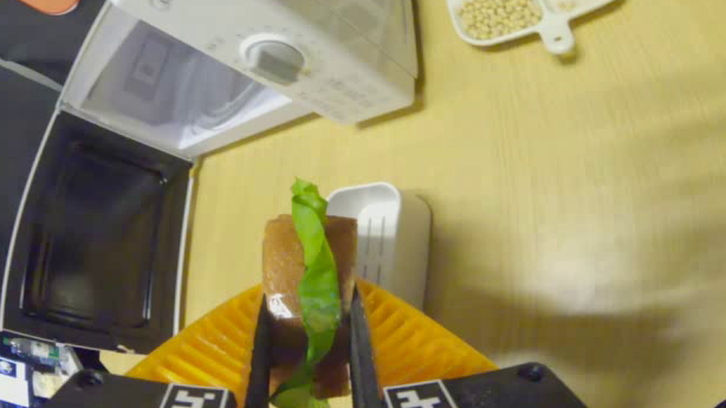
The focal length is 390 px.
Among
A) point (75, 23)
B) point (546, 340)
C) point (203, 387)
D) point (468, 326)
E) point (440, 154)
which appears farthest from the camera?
point (75, 23)

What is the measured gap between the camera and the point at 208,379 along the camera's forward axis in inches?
3.22

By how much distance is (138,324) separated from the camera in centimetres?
41.1

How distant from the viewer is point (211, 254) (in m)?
0.462

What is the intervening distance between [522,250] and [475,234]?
0.120 feet

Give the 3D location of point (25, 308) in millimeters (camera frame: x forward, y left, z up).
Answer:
(301, 381, -169)

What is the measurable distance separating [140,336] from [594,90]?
0.557m

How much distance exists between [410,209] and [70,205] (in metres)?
0.418

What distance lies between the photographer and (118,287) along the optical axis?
0.408 meters

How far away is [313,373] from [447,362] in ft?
0.149

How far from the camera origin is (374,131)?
0.345 metres

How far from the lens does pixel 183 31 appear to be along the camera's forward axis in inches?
7.90

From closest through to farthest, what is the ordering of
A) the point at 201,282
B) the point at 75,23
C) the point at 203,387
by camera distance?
the point at 203,387
the point at 201,282
the point at 75,23

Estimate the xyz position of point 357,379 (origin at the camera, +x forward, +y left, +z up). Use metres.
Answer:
(0.089, -0.001, -0.052)

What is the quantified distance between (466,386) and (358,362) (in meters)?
0.031

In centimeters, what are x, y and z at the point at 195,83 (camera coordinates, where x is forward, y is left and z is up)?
(47.7, 23.8, 19.2)

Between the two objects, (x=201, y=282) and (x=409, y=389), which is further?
(x=201, y=282)

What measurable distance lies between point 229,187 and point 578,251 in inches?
16.31

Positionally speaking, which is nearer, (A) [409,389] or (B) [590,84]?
(A) [409,389]

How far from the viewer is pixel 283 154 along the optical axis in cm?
42.7

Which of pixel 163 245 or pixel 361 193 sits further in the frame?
pixel 163 245

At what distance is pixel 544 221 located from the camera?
225mm

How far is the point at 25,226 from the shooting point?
0.324 m
